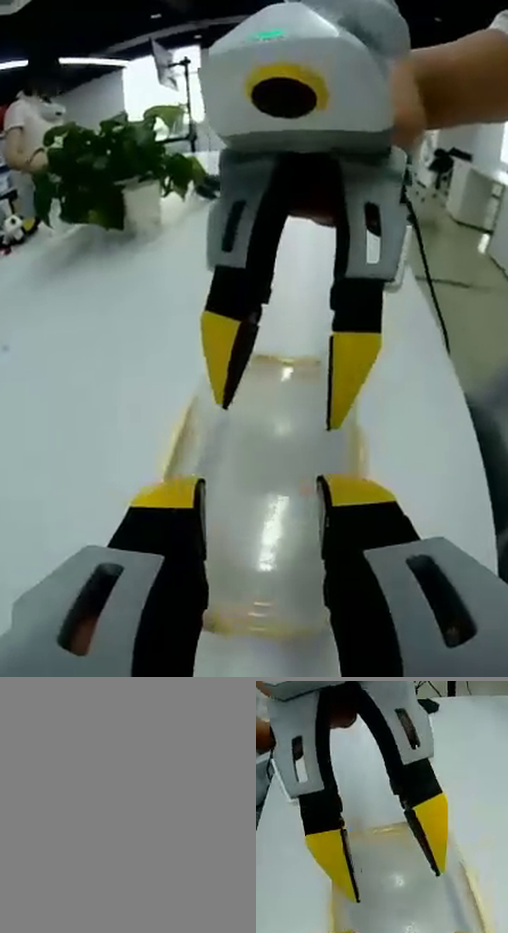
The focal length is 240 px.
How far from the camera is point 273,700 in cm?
12.4

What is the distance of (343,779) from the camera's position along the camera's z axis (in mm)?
403

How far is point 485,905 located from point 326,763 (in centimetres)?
20.6

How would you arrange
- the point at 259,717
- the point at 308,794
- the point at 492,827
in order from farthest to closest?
the point at 259,717 > the point at 492,827 > the point at 308,794

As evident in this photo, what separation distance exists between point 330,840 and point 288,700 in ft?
0.28

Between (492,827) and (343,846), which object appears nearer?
(343,846)

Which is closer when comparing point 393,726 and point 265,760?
point 393,726

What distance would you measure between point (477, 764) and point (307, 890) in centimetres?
32.8

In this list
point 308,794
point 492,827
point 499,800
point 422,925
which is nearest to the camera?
point 308,794

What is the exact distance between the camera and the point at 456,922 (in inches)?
8.37

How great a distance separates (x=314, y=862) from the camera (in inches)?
11.41

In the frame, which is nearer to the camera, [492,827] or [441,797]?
[441,797]

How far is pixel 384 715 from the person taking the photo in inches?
5.20

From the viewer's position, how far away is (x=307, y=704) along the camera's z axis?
0.13 meters

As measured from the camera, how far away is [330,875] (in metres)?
0.13

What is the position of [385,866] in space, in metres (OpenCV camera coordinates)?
(0.004, 0.069, 0.273)

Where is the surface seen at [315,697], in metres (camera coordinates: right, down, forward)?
(-0.039, -0.064, 0.127)

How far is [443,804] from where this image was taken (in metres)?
0.14

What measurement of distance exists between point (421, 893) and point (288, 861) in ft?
0.58

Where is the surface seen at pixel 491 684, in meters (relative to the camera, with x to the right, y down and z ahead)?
(1.549, -1.799, 2.905)

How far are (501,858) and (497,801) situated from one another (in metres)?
0.10

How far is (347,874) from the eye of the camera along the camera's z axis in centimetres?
13.2

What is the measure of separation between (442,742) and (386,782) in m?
0.16
